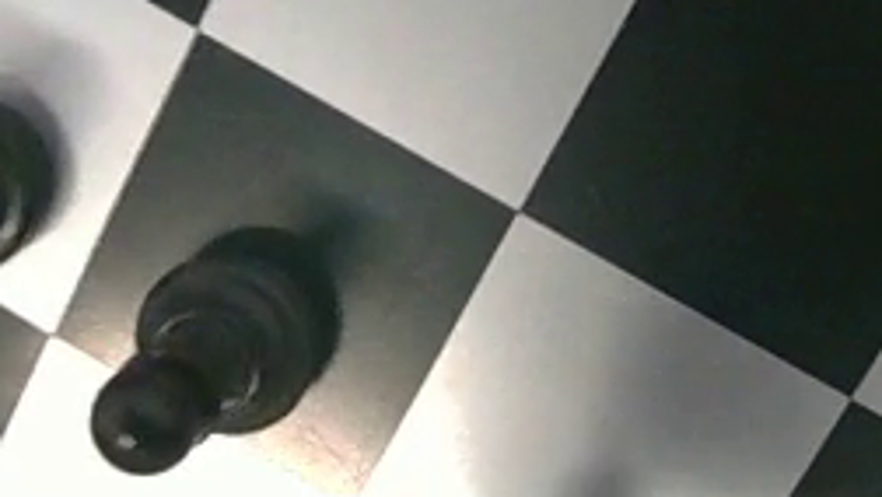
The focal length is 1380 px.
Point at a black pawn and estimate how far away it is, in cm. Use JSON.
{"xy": [239, 327], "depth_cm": 11.2}
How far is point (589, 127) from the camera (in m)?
0.113
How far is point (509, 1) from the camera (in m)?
0.113
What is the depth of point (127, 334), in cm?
12.3
